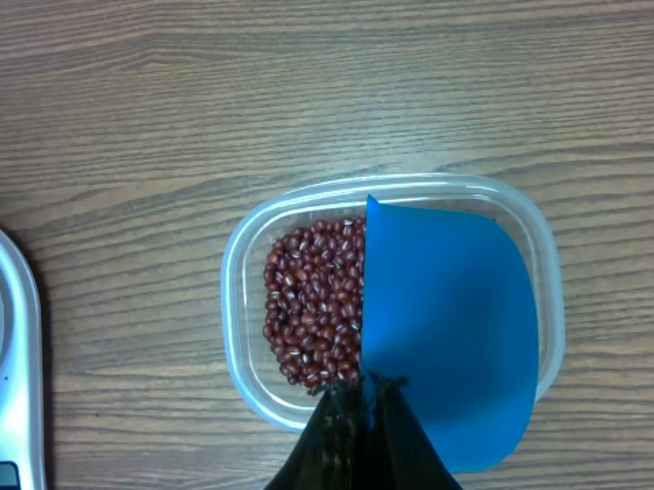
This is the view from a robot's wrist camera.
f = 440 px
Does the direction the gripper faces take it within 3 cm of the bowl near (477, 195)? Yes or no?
no
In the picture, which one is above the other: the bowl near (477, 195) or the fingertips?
the bowl near (477, 195)
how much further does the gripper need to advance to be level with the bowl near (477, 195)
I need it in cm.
~13.0 cm
